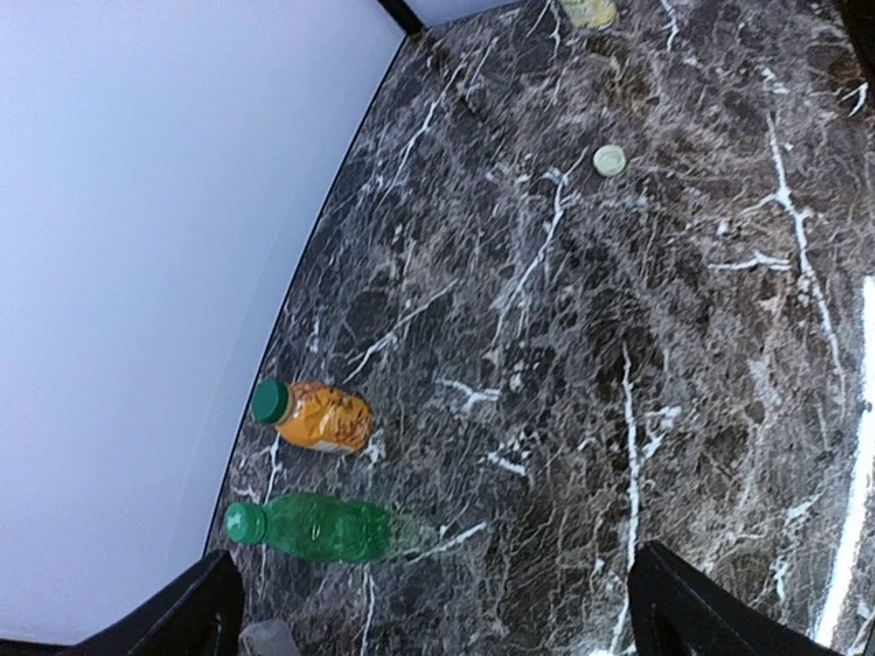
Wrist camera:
Is the orange bottle at pixel 313,418 further left than the gripper is?
yes

how far is the hand from the green bottle at pixel 308,526 at the finger tips
A rough figure will do.
approx. 277 millimeters

how far do the fingers have to go forward to get to the orange bottle at pixel 313,418
A rough figure will do.
approx. 281 millimeters

